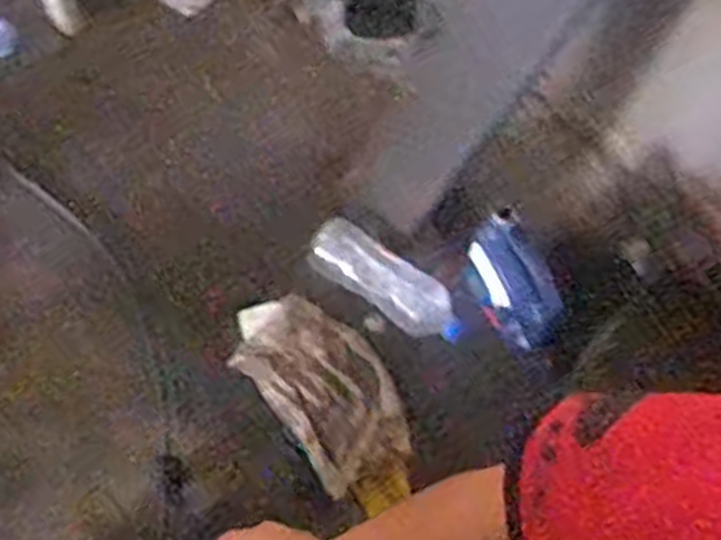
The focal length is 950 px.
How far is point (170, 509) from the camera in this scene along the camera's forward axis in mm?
1589

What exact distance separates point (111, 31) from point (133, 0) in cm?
7.9

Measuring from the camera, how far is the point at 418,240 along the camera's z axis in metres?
1.743

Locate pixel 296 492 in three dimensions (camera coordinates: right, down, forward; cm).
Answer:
(-10.6, 37.0, 156.8)

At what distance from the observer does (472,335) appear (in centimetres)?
168.5

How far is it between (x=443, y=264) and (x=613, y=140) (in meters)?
0.372

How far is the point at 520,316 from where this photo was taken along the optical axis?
1612mm

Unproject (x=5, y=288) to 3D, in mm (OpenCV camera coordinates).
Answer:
(-655, 35, 1738)

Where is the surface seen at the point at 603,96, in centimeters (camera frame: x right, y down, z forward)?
(42.0, -30.0, 168.1)

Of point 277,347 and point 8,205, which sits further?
point 8,205

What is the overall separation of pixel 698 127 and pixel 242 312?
83.9 cm

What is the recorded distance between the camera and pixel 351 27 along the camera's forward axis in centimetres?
180.7

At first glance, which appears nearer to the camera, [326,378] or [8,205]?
[326,378]

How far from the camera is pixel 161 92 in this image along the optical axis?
1956 mm

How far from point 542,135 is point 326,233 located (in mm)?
445

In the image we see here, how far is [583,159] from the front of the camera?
1777 mm

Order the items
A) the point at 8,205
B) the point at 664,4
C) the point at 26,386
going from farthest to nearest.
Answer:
the point at 8,205, the point at 26,386, the point at 664,4

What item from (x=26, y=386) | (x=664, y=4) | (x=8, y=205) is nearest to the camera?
(x=664, y=4)

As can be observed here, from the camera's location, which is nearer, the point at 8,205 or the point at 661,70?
the point at 661,70

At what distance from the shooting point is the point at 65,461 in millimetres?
1596

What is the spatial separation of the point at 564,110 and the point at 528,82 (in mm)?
83

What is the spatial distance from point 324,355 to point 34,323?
53.4cm

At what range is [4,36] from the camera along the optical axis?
6.264 ft
